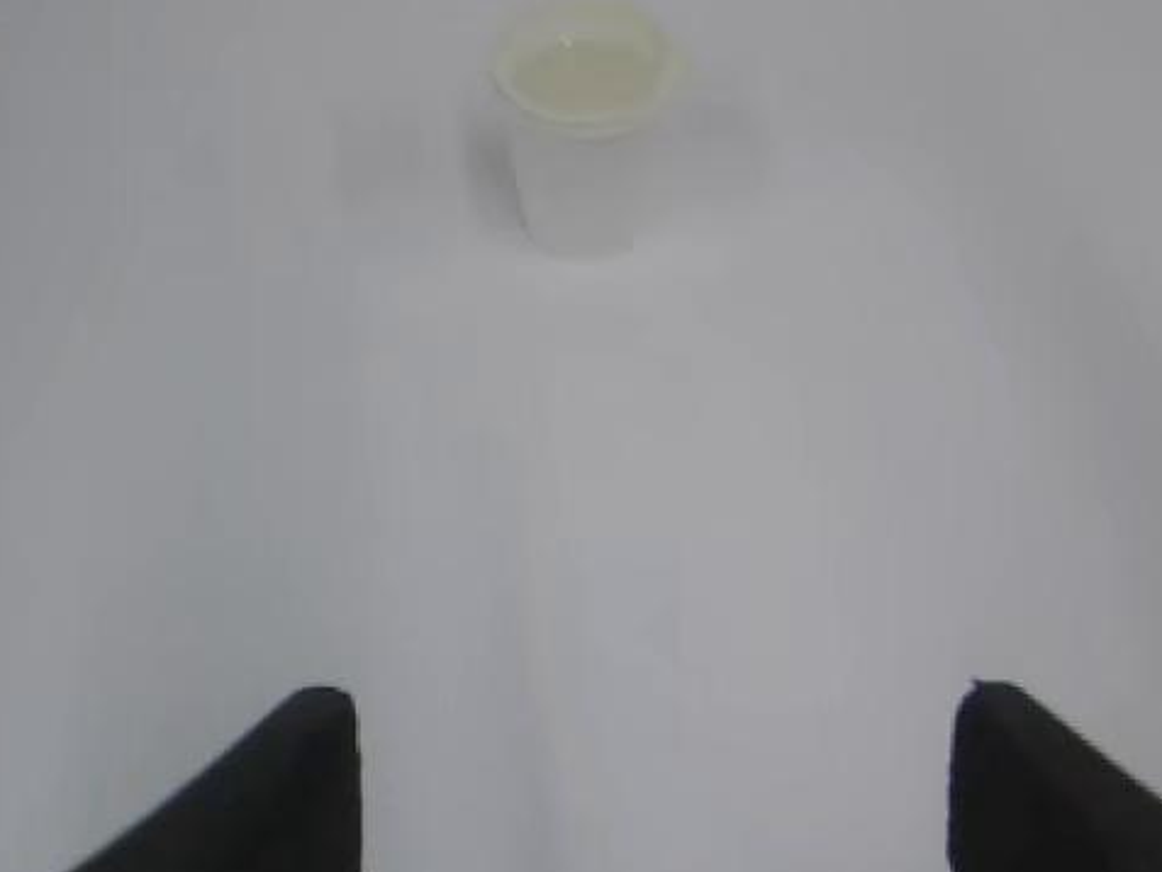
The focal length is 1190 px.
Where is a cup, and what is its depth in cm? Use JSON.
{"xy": [588, 71], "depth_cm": 45.9}
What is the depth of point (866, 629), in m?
0.408
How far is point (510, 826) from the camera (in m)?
0.370
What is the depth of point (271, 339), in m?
0.475
